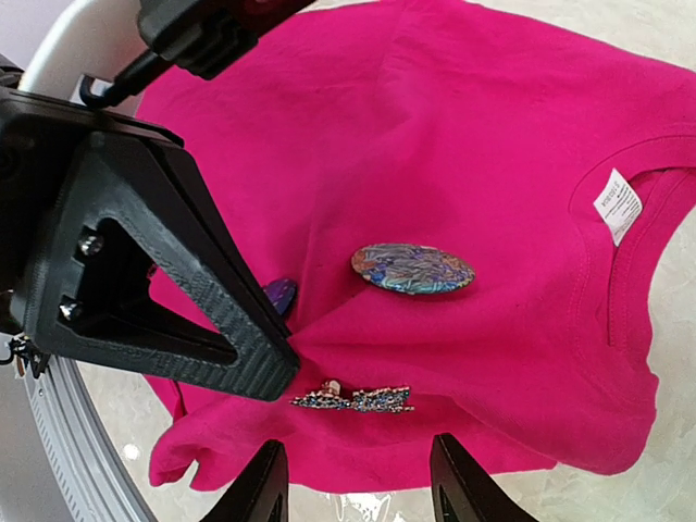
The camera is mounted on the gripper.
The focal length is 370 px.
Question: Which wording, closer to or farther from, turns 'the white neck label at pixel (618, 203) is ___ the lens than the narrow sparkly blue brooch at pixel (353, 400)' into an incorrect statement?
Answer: Closer to

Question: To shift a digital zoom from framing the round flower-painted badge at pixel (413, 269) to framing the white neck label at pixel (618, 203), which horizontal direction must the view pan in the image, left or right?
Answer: Right

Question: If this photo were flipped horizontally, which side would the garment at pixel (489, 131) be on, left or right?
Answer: Left

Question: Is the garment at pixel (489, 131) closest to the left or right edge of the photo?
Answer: Right

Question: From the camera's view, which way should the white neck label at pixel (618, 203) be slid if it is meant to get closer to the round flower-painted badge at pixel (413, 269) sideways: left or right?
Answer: Left

